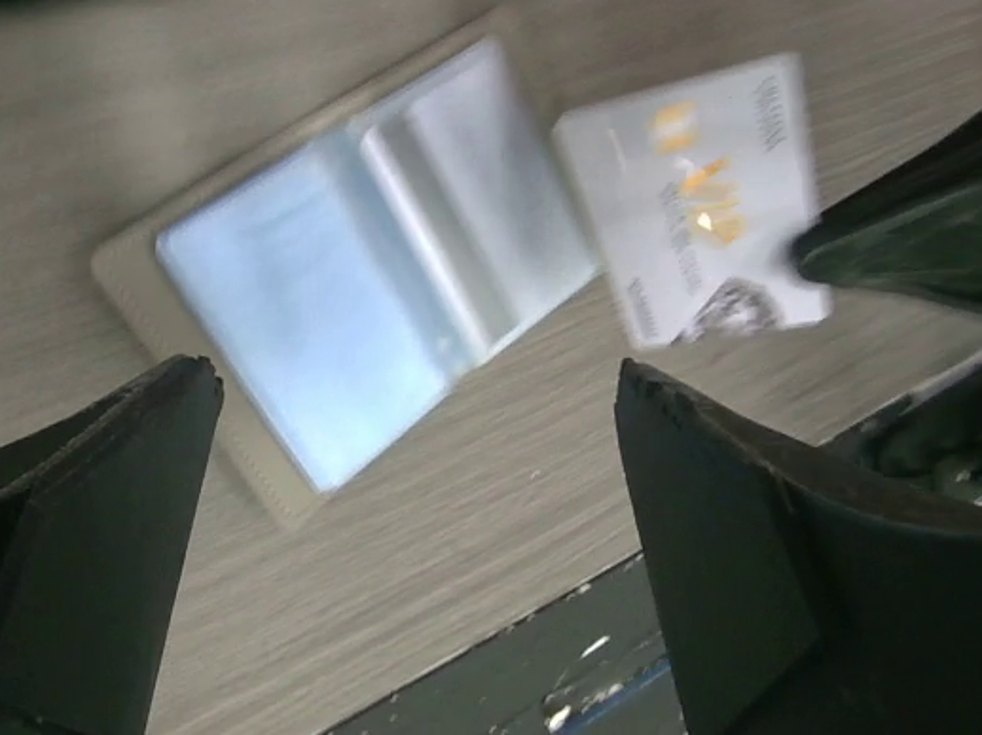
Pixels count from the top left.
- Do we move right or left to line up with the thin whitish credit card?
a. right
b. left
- a
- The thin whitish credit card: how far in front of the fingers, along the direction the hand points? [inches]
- 2 in
